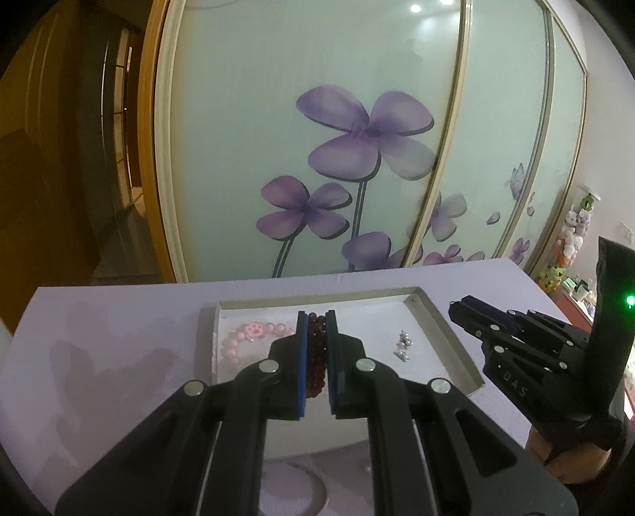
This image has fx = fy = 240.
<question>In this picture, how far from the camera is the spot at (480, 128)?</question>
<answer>The depth is 67.4 centimeters.</answer>
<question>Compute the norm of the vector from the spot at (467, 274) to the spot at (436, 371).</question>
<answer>Best guess: 28.4 centimeters.</answer>
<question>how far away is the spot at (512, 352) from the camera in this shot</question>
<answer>10.7 centimeters, roughly.</answer>
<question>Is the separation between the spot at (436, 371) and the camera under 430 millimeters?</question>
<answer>Yes</answer>
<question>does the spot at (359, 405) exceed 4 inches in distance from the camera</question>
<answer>No</answer>
